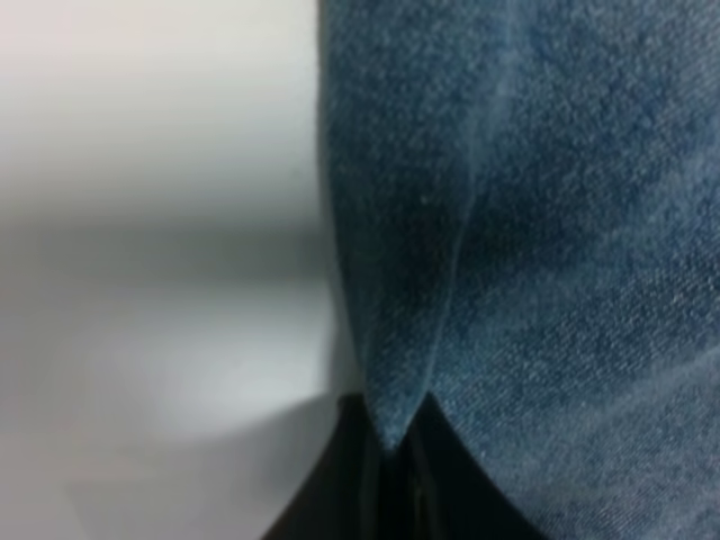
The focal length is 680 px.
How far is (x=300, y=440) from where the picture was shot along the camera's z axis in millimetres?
132

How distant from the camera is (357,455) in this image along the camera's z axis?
0.10 m

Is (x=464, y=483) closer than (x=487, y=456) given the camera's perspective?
Yes

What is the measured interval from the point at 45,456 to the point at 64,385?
0.02m

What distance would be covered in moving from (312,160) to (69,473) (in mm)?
74

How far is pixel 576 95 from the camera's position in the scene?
0.10 meters

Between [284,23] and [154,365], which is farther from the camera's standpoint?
[154,365]

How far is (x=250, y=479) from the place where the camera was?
0.444 ft

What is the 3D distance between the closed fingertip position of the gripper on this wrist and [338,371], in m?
0.01

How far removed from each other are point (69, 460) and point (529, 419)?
84 millimetres

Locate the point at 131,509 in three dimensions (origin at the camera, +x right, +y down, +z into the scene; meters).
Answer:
(-0.045, 0.046, 0.134)

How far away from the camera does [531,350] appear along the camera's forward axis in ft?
0.40

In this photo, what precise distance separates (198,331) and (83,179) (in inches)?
1.23

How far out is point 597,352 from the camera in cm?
12.4

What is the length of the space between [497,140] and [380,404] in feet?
0.15

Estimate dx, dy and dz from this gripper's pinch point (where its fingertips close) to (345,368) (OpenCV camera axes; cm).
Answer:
(-0.5, -1.2, 0.5)

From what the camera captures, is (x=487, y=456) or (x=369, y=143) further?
(x=487, y=456)

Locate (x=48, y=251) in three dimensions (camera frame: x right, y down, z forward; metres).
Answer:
(-0.047, -0.003, 0.103)

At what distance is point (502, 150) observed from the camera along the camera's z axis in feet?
0.35

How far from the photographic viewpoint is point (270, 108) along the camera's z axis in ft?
0.32

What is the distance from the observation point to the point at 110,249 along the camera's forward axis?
0.10 meters

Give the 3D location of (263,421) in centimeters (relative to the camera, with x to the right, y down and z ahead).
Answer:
(-1.8, 2.8, 12.8)

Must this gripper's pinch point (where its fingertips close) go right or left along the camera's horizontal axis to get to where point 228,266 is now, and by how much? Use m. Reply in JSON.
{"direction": "left", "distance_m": 0.024}
